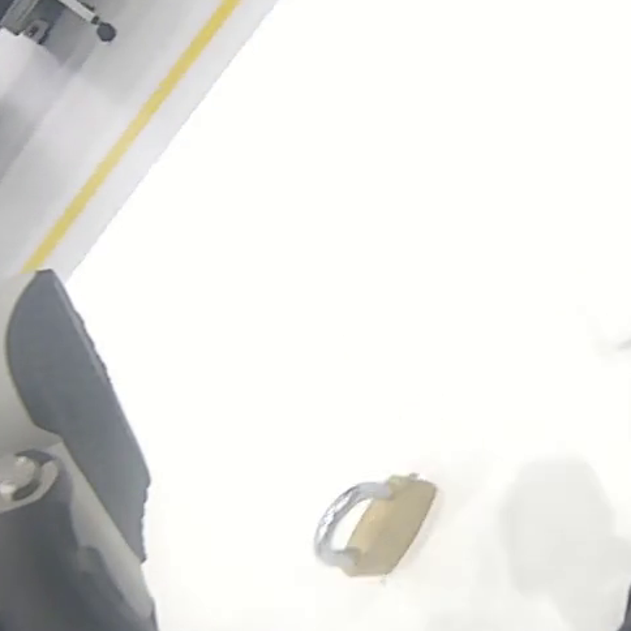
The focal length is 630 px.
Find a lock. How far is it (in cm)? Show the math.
Location: (394, 507)
Opposite edges: (344, 571), (396, 476)
Span in pixels = √((396 - 344)² + (571 - 476)²) = 108 px
Actual span ≈ 4.4 cm
Depth = focal length · actual span / span in pixels = 630 · 4.4 / 108 = 25.7 cm
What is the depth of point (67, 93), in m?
2.49
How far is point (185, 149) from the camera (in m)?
0.48
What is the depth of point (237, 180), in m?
0.43
